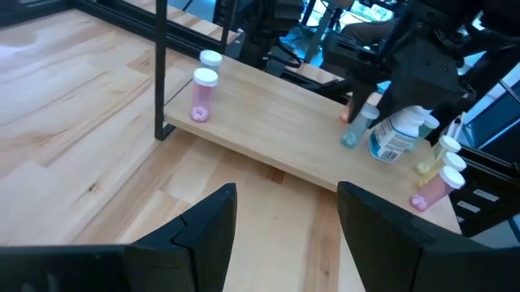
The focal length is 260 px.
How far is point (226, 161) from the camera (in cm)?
35.0
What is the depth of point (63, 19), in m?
0.468
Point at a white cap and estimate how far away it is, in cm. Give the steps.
Location: (205, 75)
Opposite edges: (193, 77), (217, 77)
Span in pixels = 217 - 193 = 24 px
Physical span ≈ 2.5 cm
Distance from the camera = focal length × physical span / span in pixels = 260 × 2.5 / 24 = 27.1 cm
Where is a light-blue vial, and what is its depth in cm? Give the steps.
Location: (369, 113)
Opposite edges: (345, 145), (374, 106)
Span in pixels = √((374 - 345)² + (145 - 106)²) = 49 px
Physical span ≈ 6.6 cm
Distance from the camera = focal length × physical span / span in pixels = 260 × 6.6 / 49 = 35.0 cm
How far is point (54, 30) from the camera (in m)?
0.439
